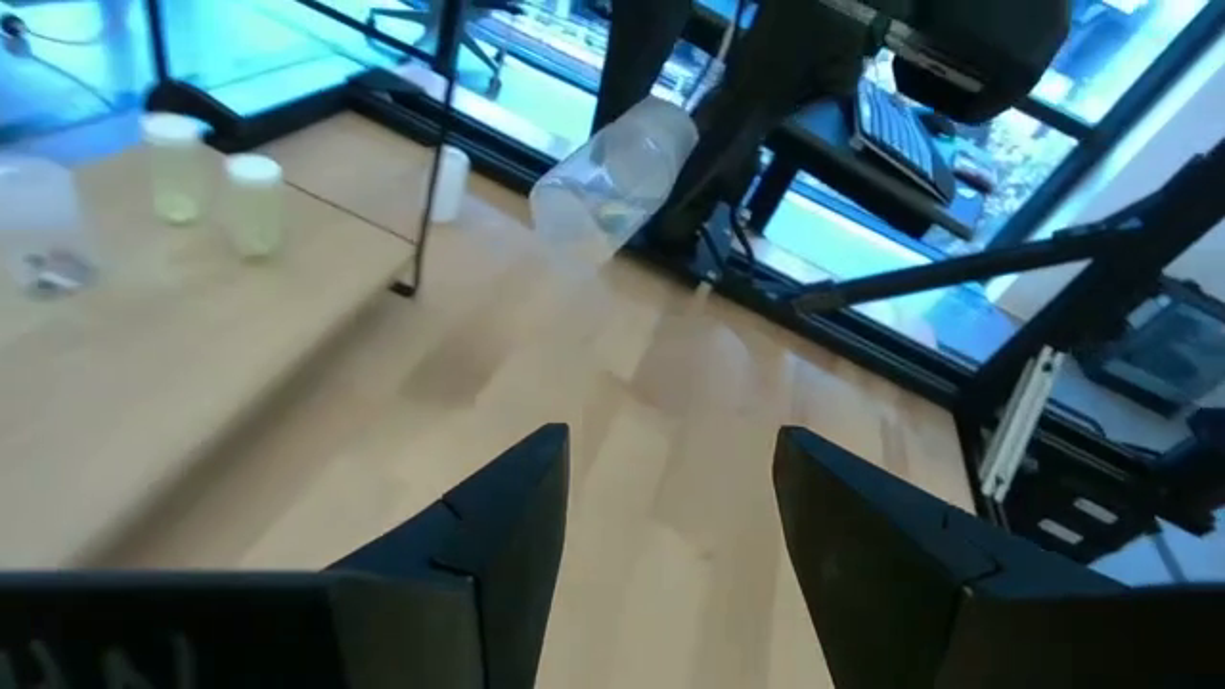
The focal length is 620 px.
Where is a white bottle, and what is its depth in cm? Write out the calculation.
Position in the image: (173, 133)
Endpoints: (174, 113), (174, 222)
Apparent size = 222 - 113 = 109 px
Physical size ≈ 6.5 cm
Distance = focal length * physical size / apparent size = 620 * 6.5 / 109 = 37.0 cm
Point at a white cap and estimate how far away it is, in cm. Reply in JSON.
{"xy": [253, 171], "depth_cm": 34.5}
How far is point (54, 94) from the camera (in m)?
1.824
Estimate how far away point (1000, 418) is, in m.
0.622
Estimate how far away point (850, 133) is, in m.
0.996
